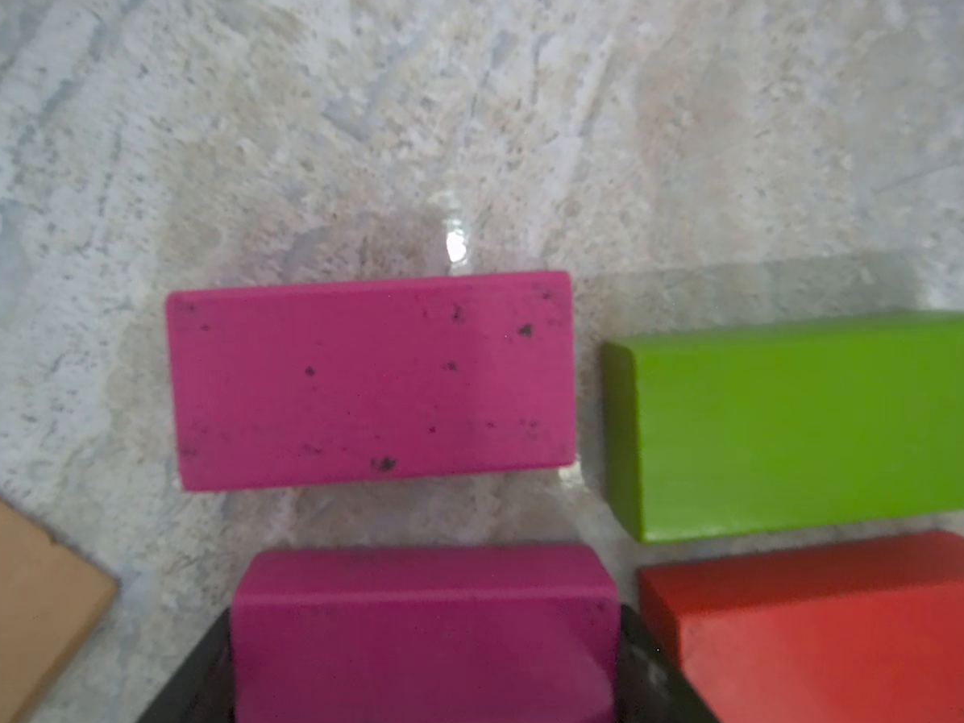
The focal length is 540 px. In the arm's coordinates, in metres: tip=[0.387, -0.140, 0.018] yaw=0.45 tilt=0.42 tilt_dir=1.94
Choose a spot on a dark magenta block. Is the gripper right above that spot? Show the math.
Dark magenta block: pixel (424, 682)
Spot straight below the gripper: (429, 627)
Gap right in the picture ~ -0.001 m
Gap up in the picture ~ 0.000 m
Picture right, in the arm's axes = (cos(yaw), sin(yaw)) = (cos(0.45), sin(0.45)) = (0.900, 0.435)
Picture up, in the arm's axes = (-sin(yaw), cos(yaw)) = (-0.435, 0.900)
Move = gap right * picture right + gap up * picture up = -0.001 * (0.900, 0.435) + 0.000 * (-0.435, 0.900) = (-0.001, 0.000) m
Target = tip + move = (0.387, -0.140) + (-0.001, 0.000) = (0.386, -0.140) m
Length of the move = sqrt((-0.001)**2 + 0.000**2) = 0.001 m
Lined up (within 0.02 m)? 0.001 < 0.02, so yes
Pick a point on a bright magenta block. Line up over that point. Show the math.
Bright magenta block: pixel (373, 381)
Spot straight below the gripper: (429, 627)
Gap right in the picture ~ -0.009 m
Gap up in the picture ~ 0.043 m
Picture right, in the arm's axes = (cos(yaw), sin(yaw)) = (cos(0.45), sin(0.45)) = (0.900, 0.435)
Picture up, in the arm's axes = (-sin(yaw), cos(yaw)) = (-0.435, 0.900)
Move = gap right * picture right + gap up * picture up = -0.009 * (0.900, 0.435) + 0.043 * (-0.435, 0.900) = (-0.027, 0.035) m
Target = tip + move = (0.387, -0.140) + (-0.027, 0.035) = (0.360, -0.105) m
Length of the move = sqrt((-0.027)**2 + 0.035**2) = 0.044 m
Lined up already (within 0.02 m)? 0.044 >= 0.02, so no
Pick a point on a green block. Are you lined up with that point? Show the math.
Green block: pixel (814, 428)
Spot straight below the gripper: (429, 627)
Gap right in the picture ~ 0.060 m
Gap up in the picture ~ 0.035 m
Picture right, in the arm's axes = (cos(yaw), sin(yaw)) = (cos(0.45), sin(0.45)) = (0.900, 0.435)
Picture up, in the arm's axes = (-sin(yaw), cos(yaw)) = (-0.435, 0.900)
Move = gap right * picture right + gap up * picture up = 0.060 * (0.900, 0.435) + 0.035 * (-0.435, 0.900) = (0.039, 0.058) m
Target = tip + move = (0.387, -0.140) + (0.039, 0.058) = (0.426, -0.082) m
Length of the move = sqrt(0.039**2 + 0.058**2) = 0.070 m
Lined up (within 0.02 m)? 0.070 >= 0.02, so no
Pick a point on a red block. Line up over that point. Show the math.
Red block: pixel (839, 654)
Spot straight below the gripper: (429, 627)
Gap right in the picture ~ 0.067 m
Gap up in the picture ~ 0.000 m
Picture right, in the arm's axes = (cos(yaw), sin(yaw)) = (cos(0.45), sin(0.45)) = (0.900, 0.435)
Picture up, in the arm's axes = (-sin(yaw), cos(yaw)) = (-0.435, 0.900)
Move = gap right * picture right + gap up * picture up = 0.067 * (0.900, 0.435) + 0.000 * (-0.435, 0.900) = (0.060, 0.029) m
Target = tip + move = (0.387, -0.140) + (0.060, 0.029) = (0.447, -0.111) m
Length of the move = sqrt(0.060**2 + 0.029**2) = 0.067 m
Lined up already (within 0.02 m)? 0.067 >= 0.02, so no
